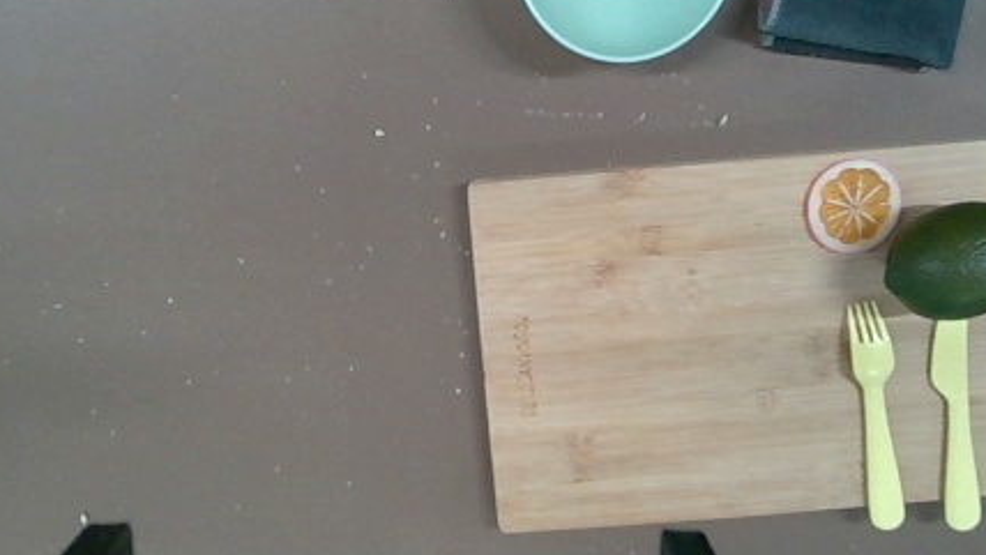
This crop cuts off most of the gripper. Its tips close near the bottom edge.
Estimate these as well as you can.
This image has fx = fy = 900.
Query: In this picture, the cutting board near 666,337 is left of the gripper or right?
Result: Should be right.
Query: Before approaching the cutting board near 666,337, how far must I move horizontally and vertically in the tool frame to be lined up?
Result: Go 142 mm to the right and 55 mm down.
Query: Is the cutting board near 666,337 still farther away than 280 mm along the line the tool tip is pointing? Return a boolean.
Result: true
